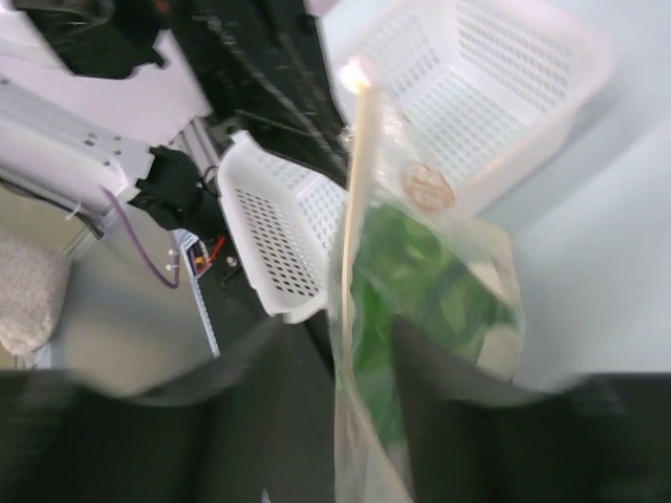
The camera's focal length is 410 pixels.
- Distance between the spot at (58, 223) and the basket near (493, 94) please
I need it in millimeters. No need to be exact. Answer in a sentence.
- The direct distance between the spot at (58, 223) and the basket near (493, 94) works out to 876 mm.
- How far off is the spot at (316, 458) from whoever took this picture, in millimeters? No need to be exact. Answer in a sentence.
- The camera sees the spot at (316, 458) at a depth of 413 mm.
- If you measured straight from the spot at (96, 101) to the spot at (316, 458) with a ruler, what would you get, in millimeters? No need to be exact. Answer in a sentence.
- In the real scene, the spot at (96, 101) and the spot at (316, 458) are separated by 686 mm, point to point.
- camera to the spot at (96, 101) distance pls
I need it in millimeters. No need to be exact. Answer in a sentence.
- The spot at (96, 101) lies at roughly 711 mm from the camera.
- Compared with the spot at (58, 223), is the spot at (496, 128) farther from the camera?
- No
